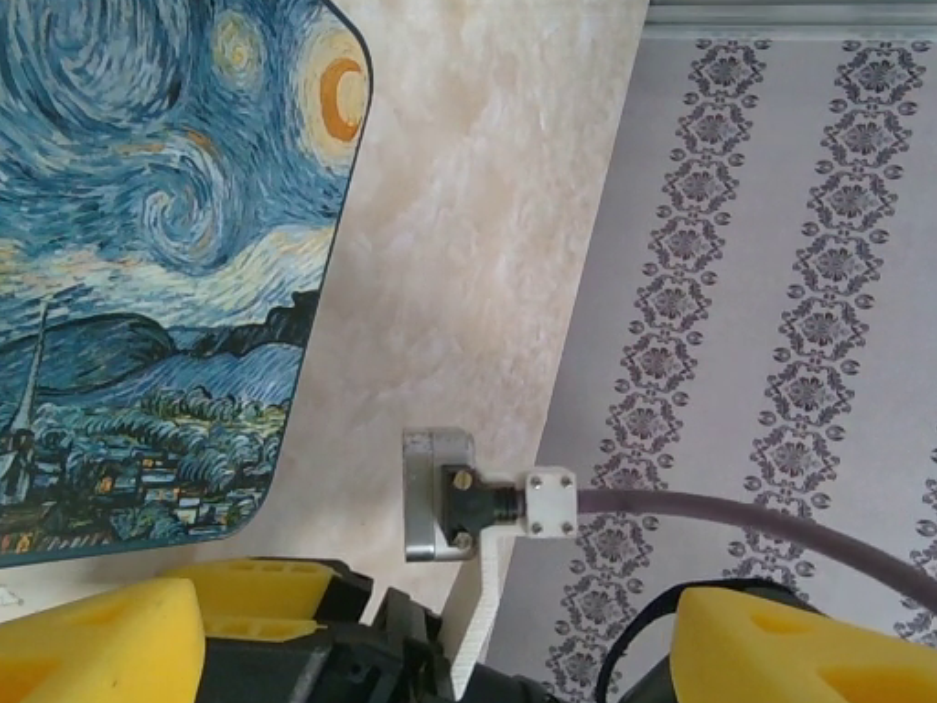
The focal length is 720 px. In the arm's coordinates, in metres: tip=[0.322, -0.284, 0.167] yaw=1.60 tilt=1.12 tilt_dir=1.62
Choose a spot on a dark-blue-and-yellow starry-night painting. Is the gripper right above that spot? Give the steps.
Dark-blue-and-yellow starry-night painting: pixel (112, 101)
Spot straight below the gripper: (44, 468)
Error right in the image ≈ 0.027 m
Error up in the image ≈ 0.058 m
Image right, in the arm's axes = (cos(yaw), sin(yaw)) = (cos(1.60), sin(1.60)) = (-0.029, 1.000)
Image up, in the arm's axes = (-sin(yaw), cos(yaw)) = (-1.000, -0.029)
Move = error right × image right + error up × image up = 0.027 × (-0.029, 1.000) + 0.058 × (-1.000, -0.029) = (-0.059, 0.025) m
Goal = tip + move = (0.322, -0.284) + (-0.059, 0.025) = (0.263, -0.259) m
Length of the move = √((-0.059)² + 0.025²) = 0.064 m
Lined up (within 0.02 m)? 0.064 ≥ 0.02, so no
